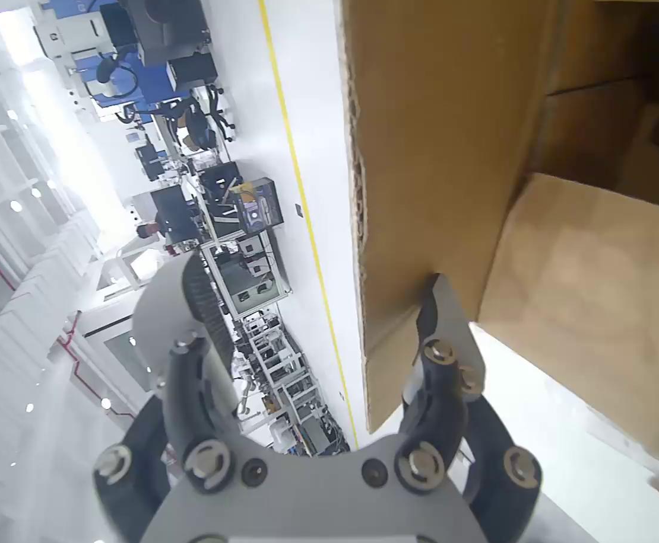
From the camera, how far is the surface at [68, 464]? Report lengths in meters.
3.72 meters
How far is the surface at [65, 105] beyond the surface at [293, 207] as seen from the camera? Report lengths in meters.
1.66 meters
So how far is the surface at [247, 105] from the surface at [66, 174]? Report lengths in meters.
4.55 meters
